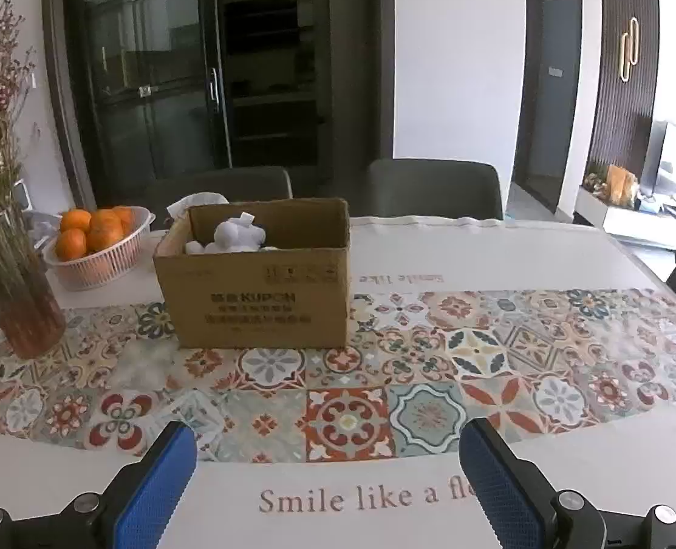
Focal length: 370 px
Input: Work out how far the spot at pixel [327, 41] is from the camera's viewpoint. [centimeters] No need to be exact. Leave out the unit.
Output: 150
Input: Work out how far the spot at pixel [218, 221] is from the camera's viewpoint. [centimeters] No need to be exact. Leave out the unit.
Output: 54
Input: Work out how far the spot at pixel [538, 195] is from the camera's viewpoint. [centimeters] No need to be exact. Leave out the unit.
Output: 320
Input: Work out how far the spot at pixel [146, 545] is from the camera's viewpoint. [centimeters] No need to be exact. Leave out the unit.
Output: 6
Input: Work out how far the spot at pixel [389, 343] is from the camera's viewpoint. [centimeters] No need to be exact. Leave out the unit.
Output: 50
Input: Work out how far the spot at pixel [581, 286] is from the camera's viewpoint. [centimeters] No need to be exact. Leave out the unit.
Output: 62
